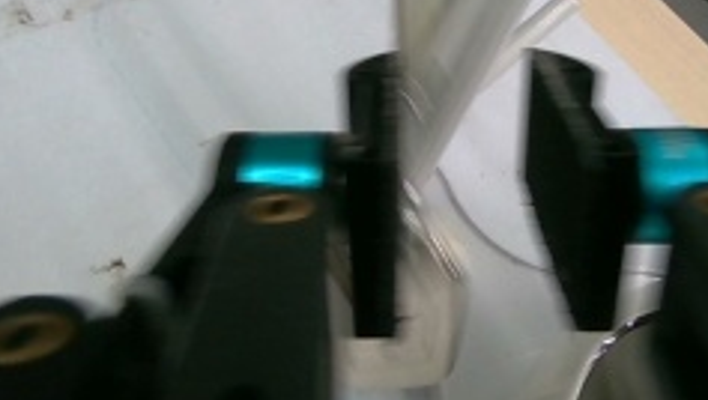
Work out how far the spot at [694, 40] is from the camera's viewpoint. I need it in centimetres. ~34.2 cm
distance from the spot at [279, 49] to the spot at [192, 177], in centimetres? ~7.1 cm
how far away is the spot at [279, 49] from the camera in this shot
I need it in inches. ~11.3 in
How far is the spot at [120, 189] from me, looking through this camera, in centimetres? ~25.2 cm
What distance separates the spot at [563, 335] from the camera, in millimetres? ~237 mm
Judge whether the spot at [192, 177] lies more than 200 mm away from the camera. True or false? true
